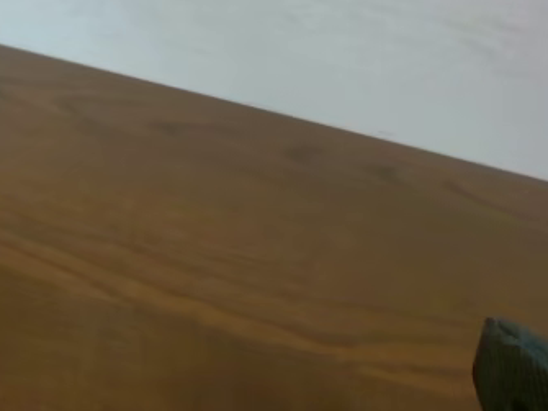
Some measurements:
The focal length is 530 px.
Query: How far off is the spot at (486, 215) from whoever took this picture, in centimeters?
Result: Looks like 52.5 centimeters.
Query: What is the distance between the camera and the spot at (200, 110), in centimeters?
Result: I'd say 56.5 centimeters.
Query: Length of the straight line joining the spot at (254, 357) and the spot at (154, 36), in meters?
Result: They're about 0.391 meters apart.
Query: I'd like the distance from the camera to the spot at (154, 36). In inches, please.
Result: 22.3 inches or so.
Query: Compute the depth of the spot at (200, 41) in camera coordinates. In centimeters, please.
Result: Approximately 56.3 centimeters.
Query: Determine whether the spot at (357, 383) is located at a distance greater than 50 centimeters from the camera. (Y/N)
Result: N
